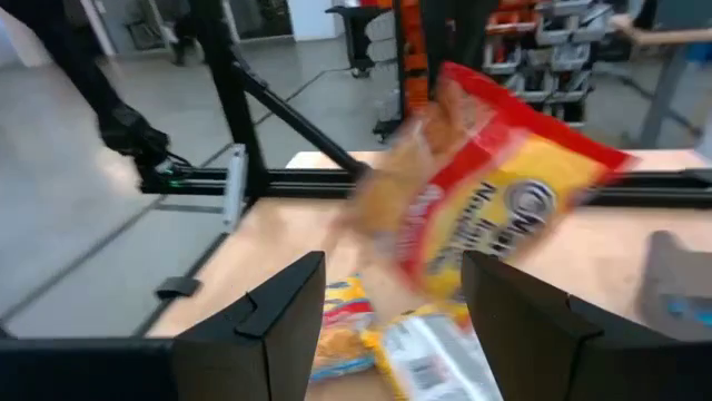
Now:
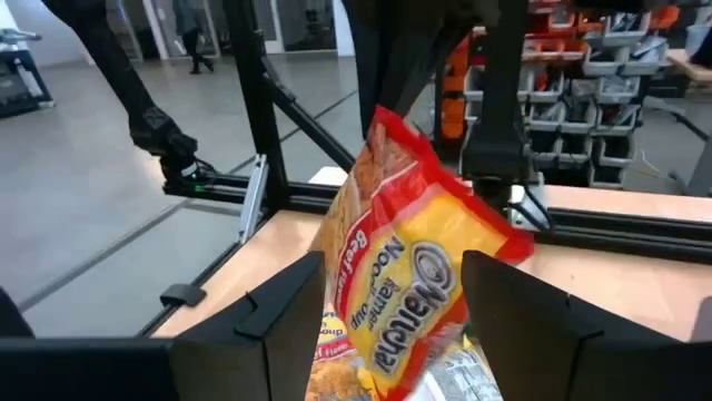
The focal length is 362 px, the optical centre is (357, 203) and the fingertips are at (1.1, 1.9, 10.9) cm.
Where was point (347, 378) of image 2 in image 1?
[352, 340]
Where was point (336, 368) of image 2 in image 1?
[340, 332]
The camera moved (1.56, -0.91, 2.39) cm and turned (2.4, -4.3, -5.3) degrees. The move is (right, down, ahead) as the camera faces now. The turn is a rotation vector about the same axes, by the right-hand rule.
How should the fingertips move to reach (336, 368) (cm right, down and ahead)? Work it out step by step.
In image 1: (340, 332)
Lens distortion: small
With the camera's turn undone = (340, 332) rotated by (-2.4, 4.3, 5.3) degrees = (354, 348)
Disparity in y = 348 - 368 = -20 px
Pixels from centre = 348 - 203 = 145 px
Depth = (focal length × move down - pixels from centre × move ahead) / disparity = (362 × (-0.91) - 145 × 2.39) / (-20) = (-329.42 - 346.55) / (-20) = -675.97 / (-20) = 33.8 cm
Right of the camera = (x - centre x) × depth / focal length = (336 - 357) × 33.8 / 362 = -2.0 cm
Down from the camera = (y - centre y) × depth / focal length = (368 - 203) × 33.8 / 362 = 15.4 cm
From the fingertips = (right, down, depth) - fingertips = (-2.0, 15.4, 33.8) - (1.1, 1.9, 10.9) = (-3.1, 13.5, 22.9) cm
Between the fingers? no
